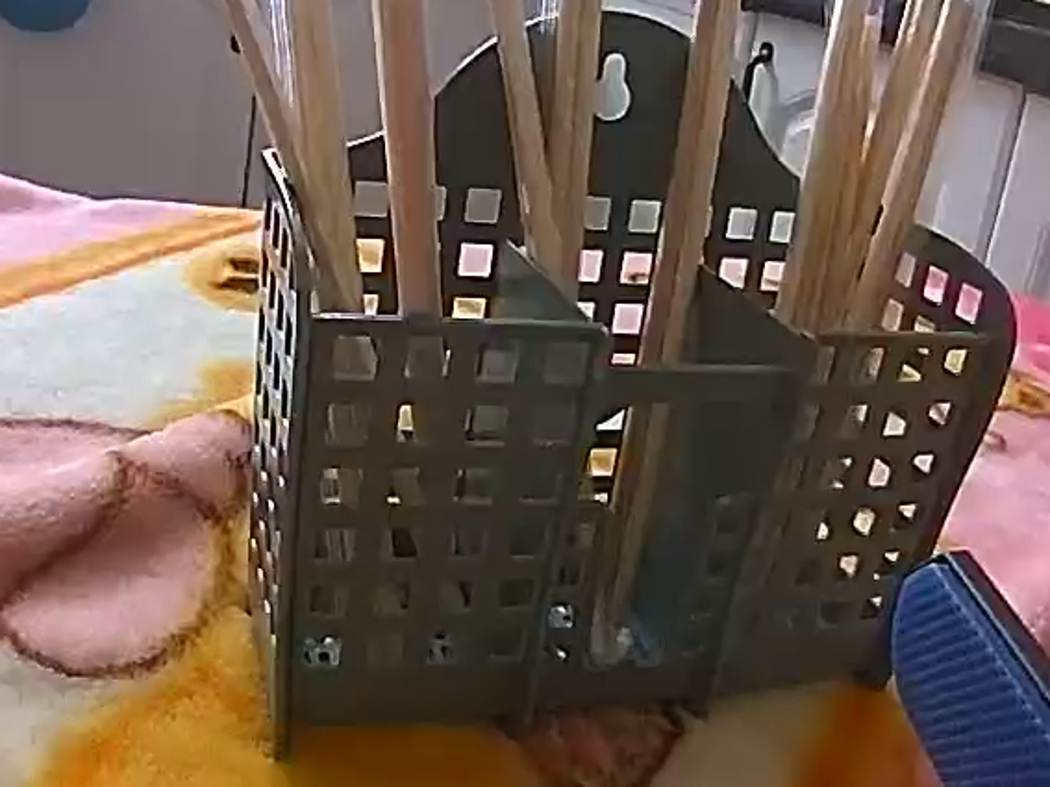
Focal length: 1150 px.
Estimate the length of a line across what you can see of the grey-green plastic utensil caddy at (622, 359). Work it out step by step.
Real size ≈ 15.0 cm
Opposite edges: (598, 128), (658, 705)
Size in the image = √((658 − 598)² + (705 − 128)²) = 580 px
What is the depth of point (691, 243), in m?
0.29
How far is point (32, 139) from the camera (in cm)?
139.5
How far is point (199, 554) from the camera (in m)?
0.32
